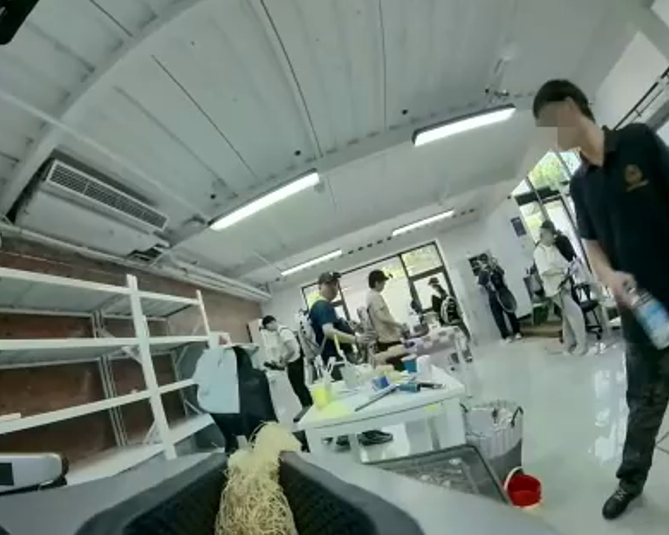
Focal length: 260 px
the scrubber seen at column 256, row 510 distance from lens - 0.07 m
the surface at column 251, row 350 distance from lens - 1.32 m
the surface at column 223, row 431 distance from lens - 1.23 m
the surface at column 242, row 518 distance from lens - 0.06 m
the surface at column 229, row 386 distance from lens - 1.16 m
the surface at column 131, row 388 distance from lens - 1.75 m
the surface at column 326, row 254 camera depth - 5.11 m
